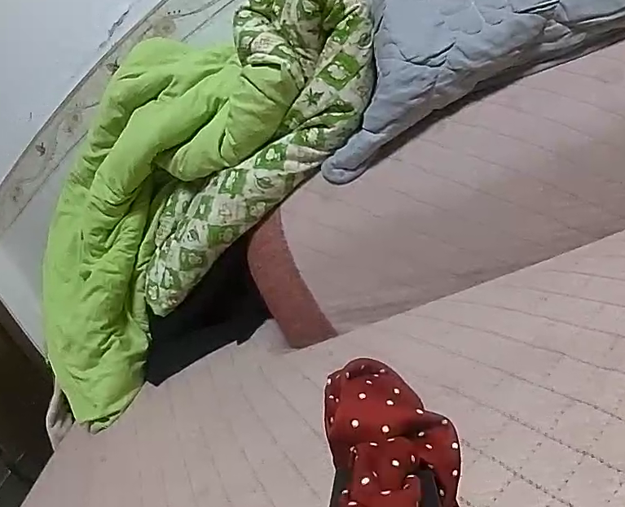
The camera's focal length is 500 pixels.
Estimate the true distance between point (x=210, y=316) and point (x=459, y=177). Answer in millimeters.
431 millimeters

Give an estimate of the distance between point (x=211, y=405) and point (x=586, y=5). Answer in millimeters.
656 millimeters

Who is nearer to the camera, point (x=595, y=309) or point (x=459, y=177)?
point (x=595, y=309)

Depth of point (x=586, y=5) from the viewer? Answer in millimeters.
439 millimeters

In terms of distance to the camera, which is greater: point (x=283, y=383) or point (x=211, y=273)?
point (x=211, y=273)

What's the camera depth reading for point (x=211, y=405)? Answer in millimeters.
613 millimeters

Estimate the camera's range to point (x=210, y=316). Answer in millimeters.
759 millimeters

